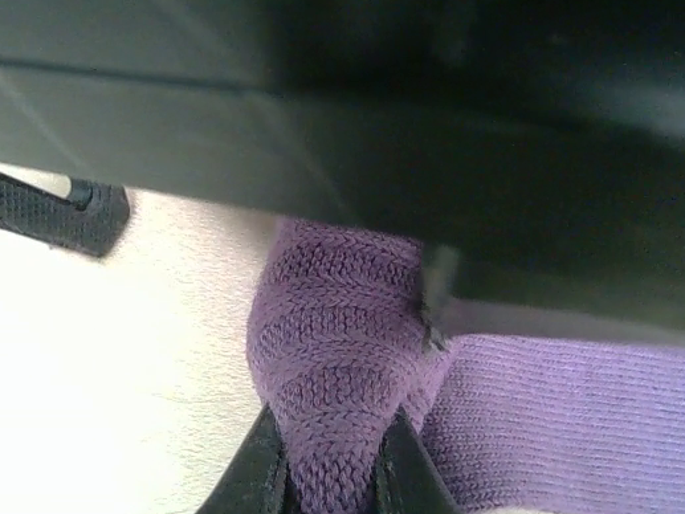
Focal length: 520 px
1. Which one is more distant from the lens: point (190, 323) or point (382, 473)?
point (190, 323)
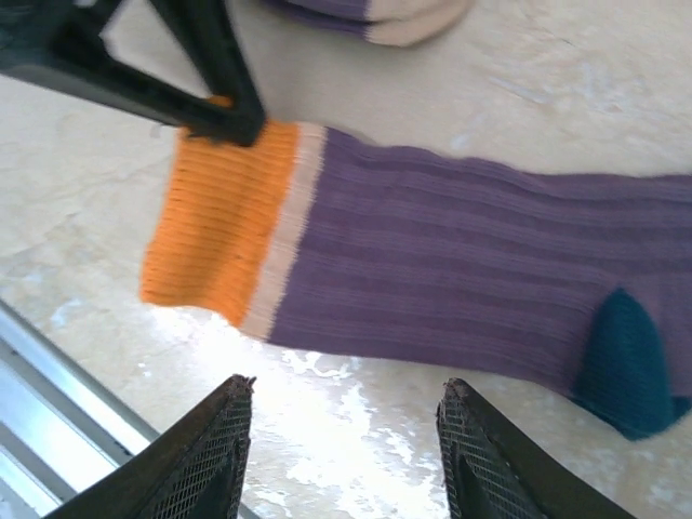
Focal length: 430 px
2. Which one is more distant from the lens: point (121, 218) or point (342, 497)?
point (121, 218)
